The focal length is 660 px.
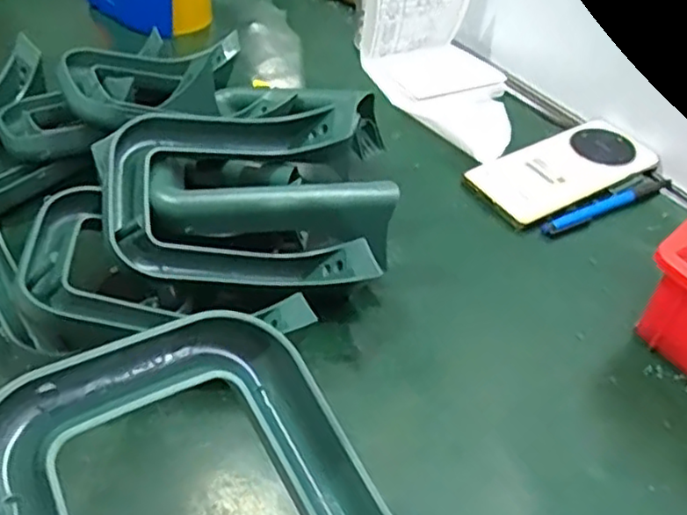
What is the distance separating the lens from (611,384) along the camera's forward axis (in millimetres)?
416

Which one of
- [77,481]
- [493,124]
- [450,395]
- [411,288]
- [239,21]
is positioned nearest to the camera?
[77,481]

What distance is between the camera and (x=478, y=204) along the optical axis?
540 millimetres

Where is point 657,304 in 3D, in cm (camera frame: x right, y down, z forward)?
(20.0, 3.0, 42.1)

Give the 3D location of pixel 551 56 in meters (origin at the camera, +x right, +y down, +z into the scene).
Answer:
(0.205, -0.198, 0.653)

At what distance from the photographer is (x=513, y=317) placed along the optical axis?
0.457m

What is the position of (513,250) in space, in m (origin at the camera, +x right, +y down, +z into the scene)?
(0.131, -0.006, 0.510)

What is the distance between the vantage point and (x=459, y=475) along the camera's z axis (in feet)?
1.195

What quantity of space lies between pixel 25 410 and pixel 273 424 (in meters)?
0.085

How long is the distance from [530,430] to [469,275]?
0.134 m

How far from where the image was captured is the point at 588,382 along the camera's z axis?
16.36 inches

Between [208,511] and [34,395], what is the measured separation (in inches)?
5.92

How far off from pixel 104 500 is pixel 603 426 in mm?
282

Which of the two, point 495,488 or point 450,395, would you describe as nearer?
point 495,488

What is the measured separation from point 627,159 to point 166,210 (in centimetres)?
39.1

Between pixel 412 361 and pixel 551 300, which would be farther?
pixel 551 300

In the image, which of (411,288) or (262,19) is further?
(262,19)

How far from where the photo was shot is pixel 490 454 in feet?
1.227

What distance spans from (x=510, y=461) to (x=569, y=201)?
24.5 cm

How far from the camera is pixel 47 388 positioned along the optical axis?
0.222 meters

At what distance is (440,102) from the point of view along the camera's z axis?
62.3cm

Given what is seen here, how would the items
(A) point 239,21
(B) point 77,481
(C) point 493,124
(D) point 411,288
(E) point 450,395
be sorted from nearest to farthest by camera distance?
(B) point 77,481, (E) point 450,395, (D) point 411,288, (C) point 493,124, (A) point 239,21

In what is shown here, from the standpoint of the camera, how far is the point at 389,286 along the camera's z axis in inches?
18.37
